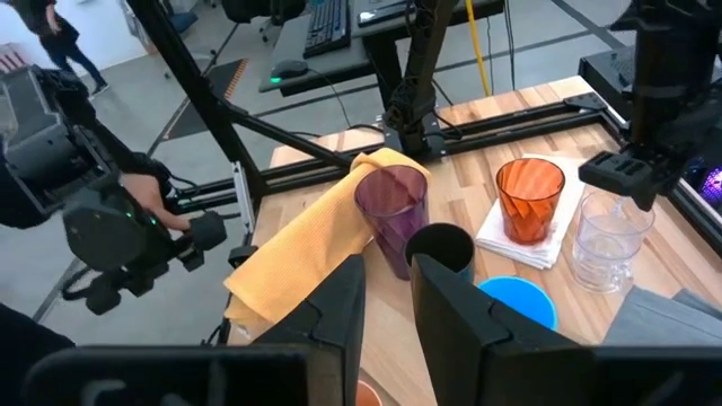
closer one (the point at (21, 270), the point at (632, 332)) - the point at (632, 332)
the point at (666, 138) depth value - 36 centimetres
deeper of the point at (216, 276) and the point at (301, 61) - the point at (216, 276)
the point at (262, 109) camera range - 313 centimetres
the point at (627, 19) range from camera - 33 centimetres
